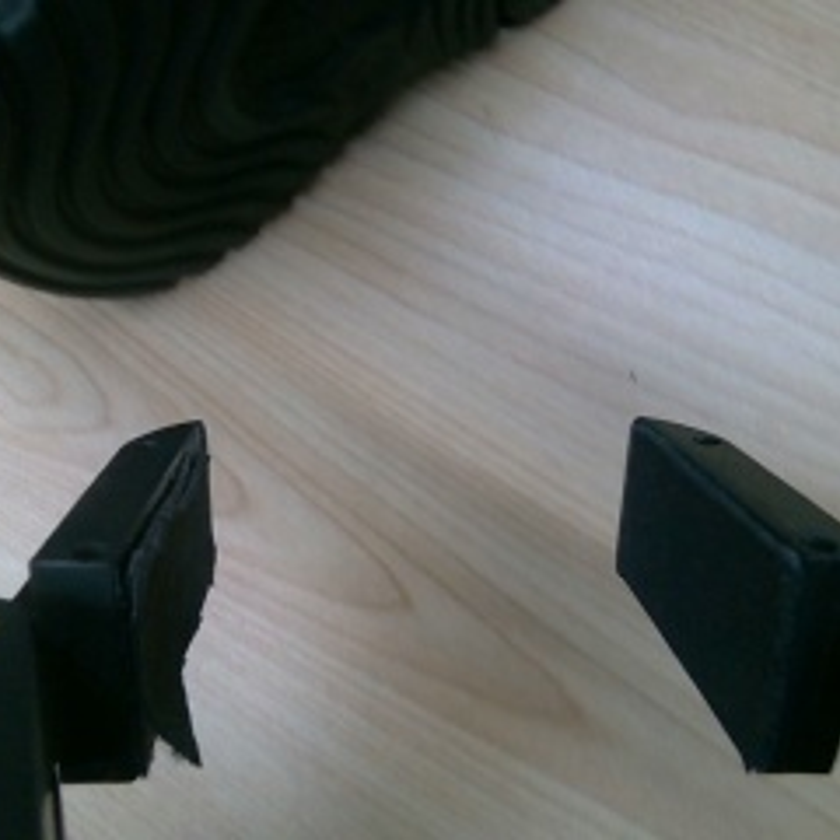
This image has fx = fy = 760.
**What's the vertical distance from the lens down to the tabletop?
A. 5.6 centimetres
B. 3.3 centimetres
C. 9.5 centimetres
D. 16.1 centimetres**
D

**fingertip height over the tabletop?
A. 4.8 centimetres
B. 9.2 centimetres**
A

